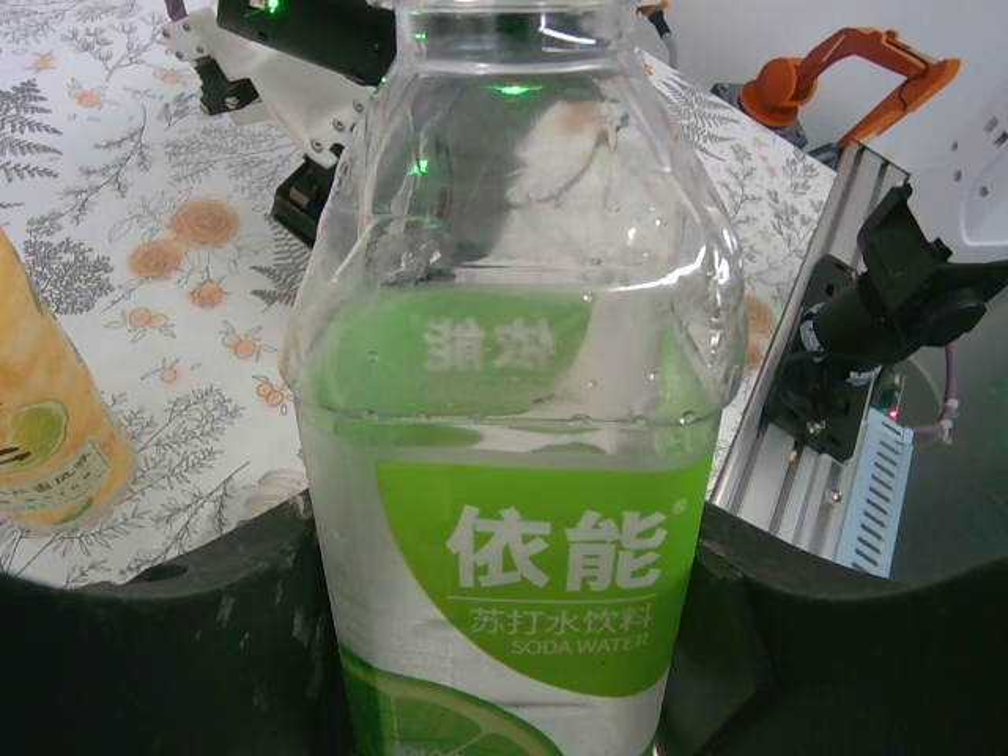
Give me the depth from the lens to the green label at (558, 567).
80 mm

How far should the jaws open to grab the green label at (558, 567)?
37 mm

